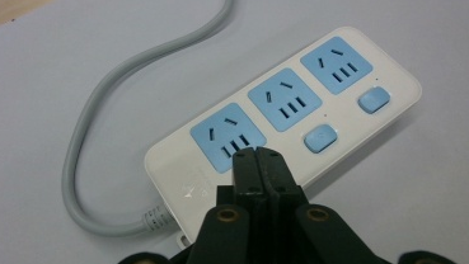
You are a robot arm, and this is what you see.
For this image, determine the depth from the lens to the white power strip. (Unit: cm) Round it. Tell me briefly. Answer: Looks like 16 centimeters.
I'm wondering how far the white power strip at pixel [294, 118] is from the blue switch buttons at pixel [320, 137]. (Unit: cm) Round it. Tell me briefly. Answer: Roughly 2 centimeters.
